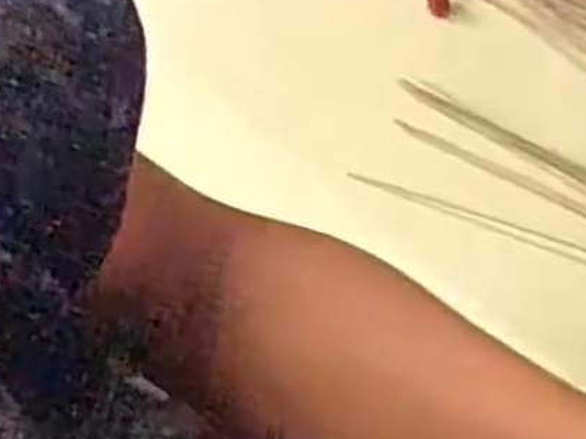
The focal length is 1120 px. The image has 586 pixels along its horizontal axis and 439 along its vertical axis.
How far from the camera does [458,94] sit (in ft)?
2.697

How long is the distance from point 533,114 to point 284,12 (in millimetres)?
223

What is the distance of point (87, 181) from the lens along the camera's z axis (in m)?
0.321

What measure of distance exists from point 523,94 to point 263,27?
0.704 ft

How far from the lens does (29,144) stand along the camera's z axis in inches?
12.26

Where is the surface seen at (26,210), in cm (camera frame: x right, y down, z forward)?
(-6.7, -0.2, 30.6)

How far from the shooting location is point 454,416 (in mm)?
315

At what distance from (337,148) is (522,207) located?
142mm

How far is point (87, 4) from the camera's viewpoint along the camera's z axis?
335mm

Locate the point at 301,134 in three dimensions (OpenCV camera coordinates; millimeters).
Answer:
(8, -62, 825)

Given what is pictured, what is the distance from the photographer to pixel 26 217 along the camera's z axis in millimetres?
305

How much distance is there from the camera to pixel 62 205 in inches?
12.35

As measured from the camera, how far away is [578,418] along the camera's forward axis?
0.307 meters

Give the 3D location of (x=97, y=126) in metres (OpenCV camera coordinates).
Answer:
(-0.053, -0.026, 0.327)

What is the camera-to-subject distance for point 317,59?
2.831 ft
